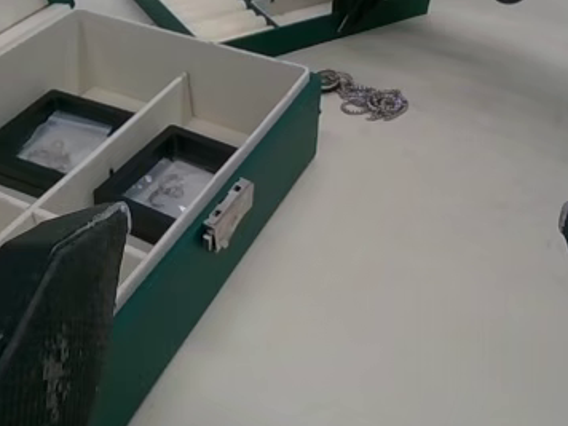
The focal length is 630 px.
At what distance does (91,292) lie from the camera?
8.6 centimetres

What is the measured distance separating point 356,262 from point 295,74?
0.349ft

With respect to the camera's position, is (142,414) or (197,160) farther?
(197,160)

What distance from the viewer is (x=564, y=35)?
48.8cm

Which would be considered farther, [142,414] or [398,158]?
[398,158]

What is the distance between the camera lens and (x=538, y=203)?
35.2cm

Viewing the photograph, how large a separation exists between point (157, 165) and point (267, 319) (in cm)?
11.3

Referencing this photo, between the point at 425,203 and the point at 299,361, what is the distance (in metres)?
0.122

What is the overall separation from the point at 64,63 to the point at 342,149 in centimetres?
18.1

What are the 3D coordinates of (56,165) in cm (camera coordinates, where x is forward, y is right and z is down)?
(34.8, -12.6, -2.7)

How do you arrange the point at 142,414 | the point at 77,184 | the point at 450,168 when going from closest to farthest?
1. the point at 142,414
2. the point at 77,184
3. the point at 450,168

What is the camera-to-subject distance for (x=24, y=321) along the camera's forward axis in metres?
0.066

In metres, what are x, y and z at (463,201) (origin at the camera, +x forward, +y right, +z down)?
(0.352, 0.101, -0.007)

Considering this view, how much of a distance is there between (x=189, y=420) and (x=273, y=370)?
0.041 meters

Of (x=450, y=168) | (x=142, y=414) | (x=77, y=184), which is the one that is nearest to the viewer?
(x=142, y=414)

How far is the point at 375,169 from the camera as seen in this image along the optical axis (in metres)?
0.372

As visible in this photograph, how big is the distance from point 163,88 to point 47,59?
71 millimetres

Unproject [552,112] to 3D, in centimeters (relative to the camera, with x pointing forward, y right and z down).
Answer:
(41.4, 18.1, -6.8)

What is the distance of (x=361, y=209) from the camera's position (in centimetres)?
34.8

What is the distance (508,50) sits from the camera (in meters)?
0.471

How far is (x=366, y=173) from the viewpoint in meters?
0.369

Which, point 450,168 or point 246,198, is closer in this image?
point 246,198

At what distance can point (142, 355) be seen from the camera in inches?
9.65
